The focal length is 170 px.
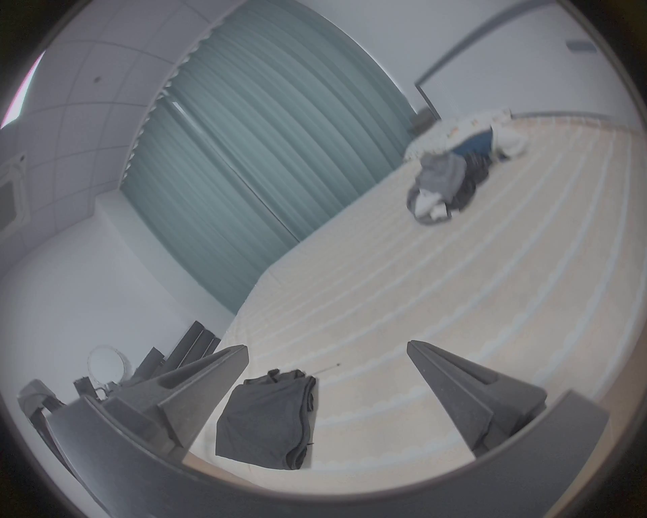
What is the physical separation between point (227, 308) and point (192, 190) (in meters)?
1.732

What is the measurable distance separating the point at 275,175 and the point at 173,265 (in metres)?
1.947

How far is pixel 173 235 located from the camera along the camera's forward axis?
191.5 centimetres

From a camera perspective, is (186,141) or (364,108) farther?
(186,141)

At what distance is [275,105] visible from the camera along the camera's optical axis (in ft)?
4.044

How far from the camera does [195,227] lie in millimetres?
1844

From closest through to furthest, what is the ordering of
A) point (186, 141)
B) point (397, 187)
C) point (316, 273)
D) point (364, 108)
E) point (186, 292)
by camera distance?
1. point (316, 273)
2. point (397, 187)
3. point (364, 108)
4. point (186, 141)
5. point (186, 292)

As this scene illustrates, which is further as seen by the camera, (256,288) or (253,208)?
(253,208)

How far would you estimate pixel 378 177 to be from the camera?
1507mm

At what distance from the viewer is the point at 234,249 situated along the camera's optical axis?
1959 mm

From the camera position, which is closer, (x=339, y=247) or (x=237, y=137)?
(x=339, y=247)

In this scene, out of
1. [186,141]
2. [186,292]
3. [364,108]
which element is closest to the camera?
[364,108]

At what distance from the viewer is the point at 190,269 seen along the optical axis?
2.147 metres

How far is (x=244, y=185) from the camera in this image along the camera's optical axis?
63.36 inches

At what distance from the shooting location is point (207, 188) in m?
1.622

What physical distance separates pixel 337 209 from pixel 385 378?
1.600 metres

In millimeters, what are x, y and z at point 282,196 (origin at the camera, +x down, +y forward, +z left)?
(-621, 1650, 405)

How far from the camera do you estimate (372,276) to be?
1.494 ft

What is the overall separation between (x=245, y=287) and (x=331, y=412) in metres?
2.247

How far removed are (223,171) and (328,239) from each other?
142.0 centimetres

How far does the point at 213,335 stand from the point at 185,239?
1344 millimetres

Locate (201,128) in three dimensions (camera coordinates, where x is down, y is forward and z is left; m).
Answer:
(-1.345, 1.310, 1.257)

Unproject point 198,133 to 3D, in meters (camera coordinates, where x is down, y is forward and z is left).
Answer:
(-1.311, 1.333, 1.299)
